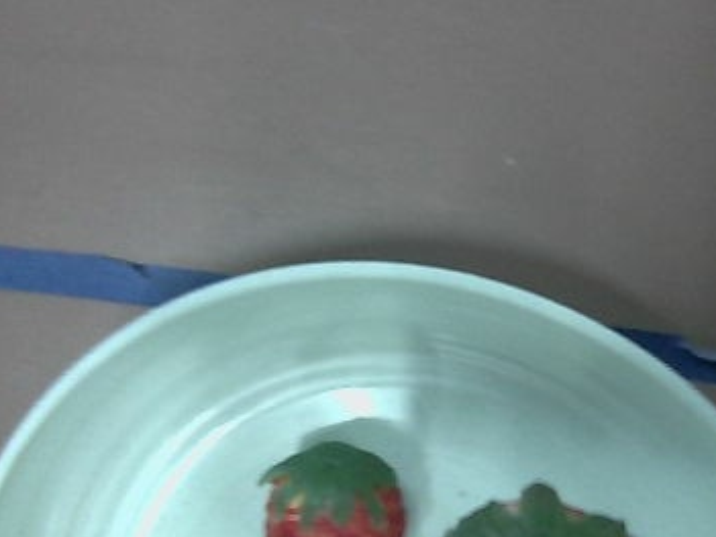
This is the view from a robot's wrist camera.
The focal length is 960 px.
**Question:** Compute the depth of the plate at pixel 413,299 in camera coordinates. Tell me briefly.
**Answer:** Depth: 192mm.

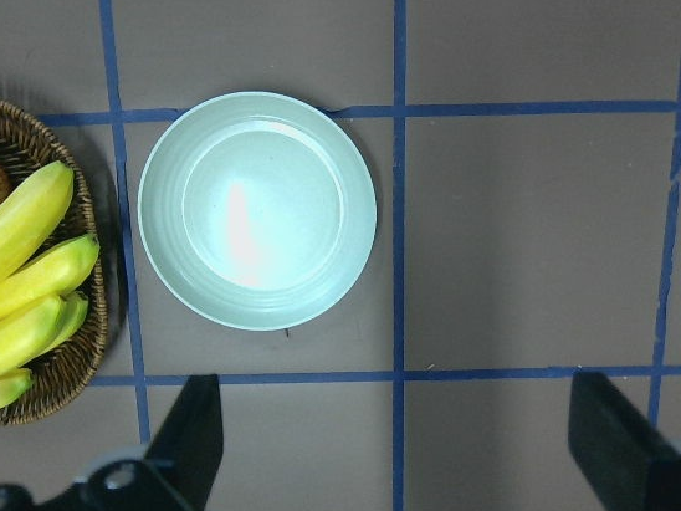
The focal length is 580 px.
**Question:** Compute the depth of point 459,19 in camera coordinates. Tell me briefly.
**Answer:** Depth: 466mm.

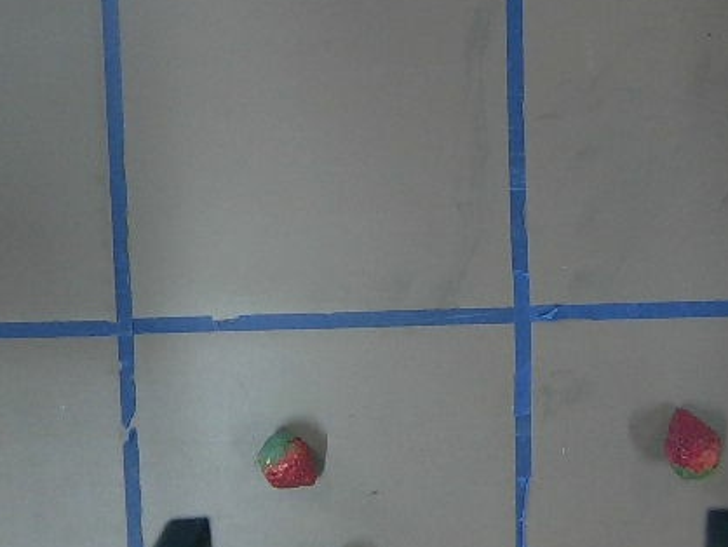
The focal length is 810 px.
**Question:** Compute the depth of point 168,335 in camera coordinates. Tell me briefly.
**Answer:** Depth: 503mm.

